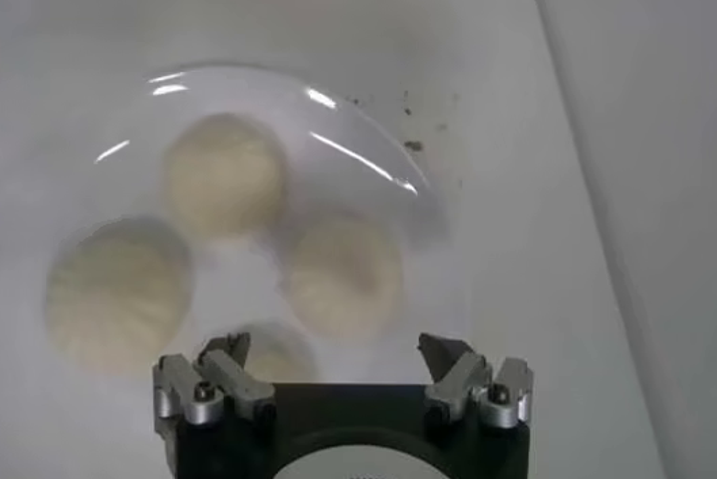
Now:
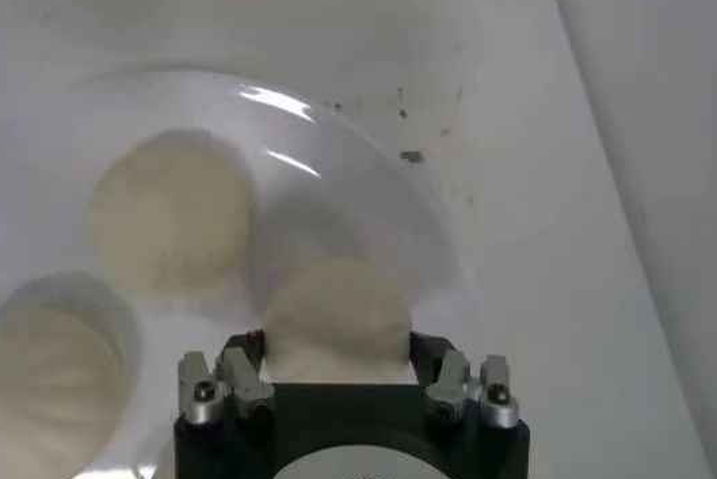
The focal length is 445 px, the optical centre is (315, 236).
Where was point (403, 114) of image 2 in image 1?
[408, 112]
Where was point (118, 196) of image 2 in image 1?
[182, 159]
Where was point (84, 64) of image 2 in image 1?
[159, 58]
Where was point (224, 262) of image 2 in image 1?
[260, 216]
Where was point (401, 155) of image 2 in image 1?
[406, 143]
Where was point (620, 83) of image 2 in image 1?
[591, 94]
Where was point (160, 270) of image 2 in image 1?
[211, 218]
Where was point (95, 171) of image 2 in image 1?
[166, 139]
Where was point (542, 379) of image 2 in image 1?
[510, 329]
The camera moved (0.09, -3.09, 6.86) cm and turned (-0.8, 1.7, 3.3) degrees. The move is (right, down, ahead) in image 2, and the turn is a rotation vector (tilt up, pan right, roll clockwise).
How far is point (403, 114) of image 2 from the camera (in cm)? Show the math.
Same point in image 1: (408, 112)
Lens distortion: small
With the camera's turn undone = (408, 112) rotated by (0.8, -1.7, -3.3) degrees = (387, 101)
Disparity in x = 387 − 403 = -16 px
Pixels from centre = 387 − 315 = 72 px
Depth = (focal length × move right − pixels from centre × move ahead) / disparity = (445 × 0.09 − 72 × 6.86) / (-16) = (40.05 − 493.92) / (-16) = -453.87 / (-16) = 28.4 cm
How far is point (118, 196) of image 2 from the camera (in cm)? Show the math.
Same point in image 1: (182, 159)
Lens distortion: small
With the camera's turn undone = (182, 159) rotated by (0.8, -1.7, -3.3) degrees = (163, 160)
Disparity in x = 163 − 118 = 45 px
Pixels from centre = 163 − 315 = -152 px
Depth = (focal length × move right − pixels from centre × move ahead) / disparity = (445 × 0.09 − (-152) × 6.86) / 45 = (40.05 − (-1042.72)) / 45 = 1082.77 / 45 = 24.1 cm
